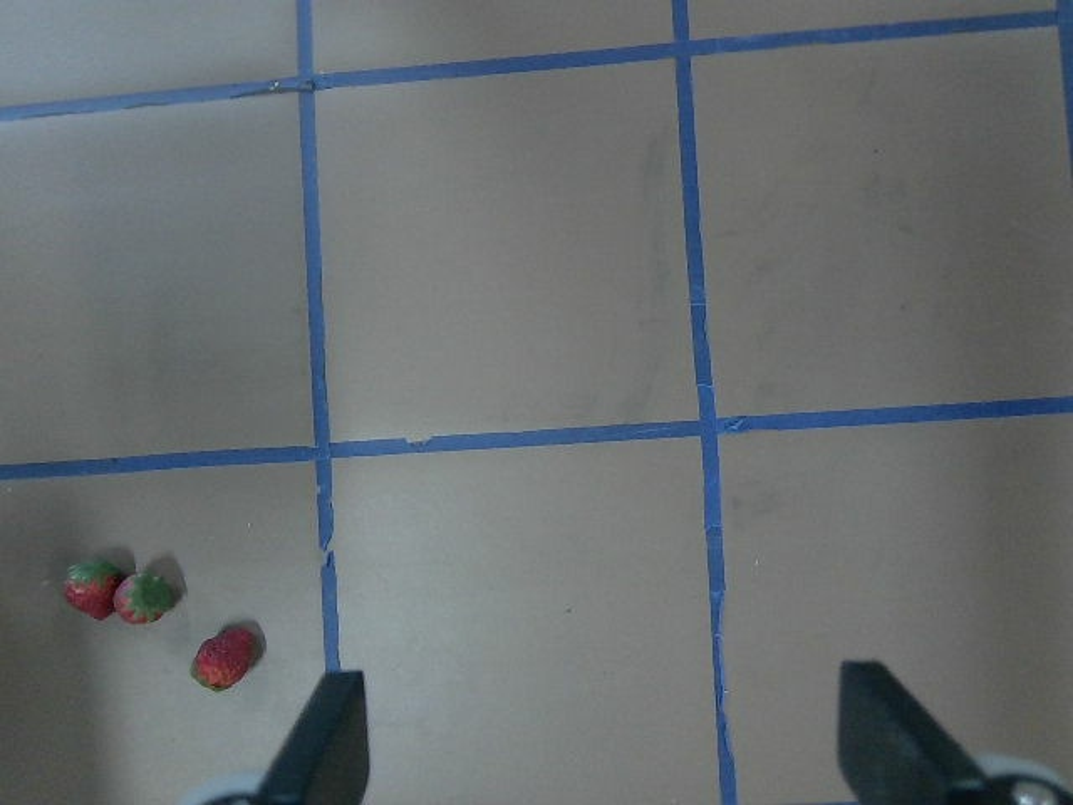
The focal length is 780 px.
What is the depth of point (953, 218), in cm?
47.8
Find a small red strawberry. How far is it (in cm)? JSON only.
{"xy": [91, 582], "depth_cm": 47.6}
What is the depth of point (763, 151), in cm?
48.5
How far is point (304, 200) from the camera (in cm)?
50.1
